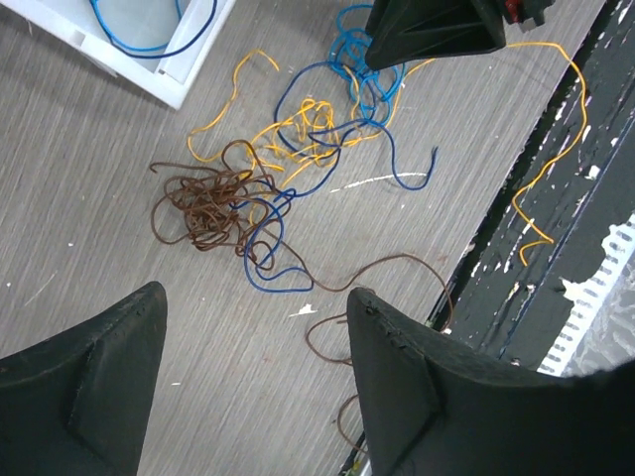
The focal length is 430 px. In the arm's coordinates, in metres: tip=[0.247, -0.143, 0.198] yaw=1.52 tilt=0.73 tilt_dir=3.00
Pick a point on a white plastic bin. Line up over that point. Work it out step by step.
White plastic bin: pixel (143, 22)
Spot straight below the gripper: (237, 229)
Error right in the image ≈ -0.064 m
Error up in the image ≈ 0.145 m
Image right, in the arm's axes = (cos(yaw), sin(yaw)) = (cos(1.52), sin(1.52)) = (0.051, 0.999)
Image up, in the arm's axes = (-sin(yaw), cos(yaw)) = (-0.999, 0.051)
Move = error right × image right + error up × image up = -0.064 × (0.051, 0.999) + 0.145 × (-0.999, 0.051) = (-0.148, -0.057) m
Goal = tip + move = (0.247, -0.143) + (-0.148, -0.057) = (0.099, -0.200) m
Length of the move = √((-0.148)² + (-0.057)²) = 0.159 m
Lined up before moving (within 0.02 m)? 0.159 ≥ 0.02, so no
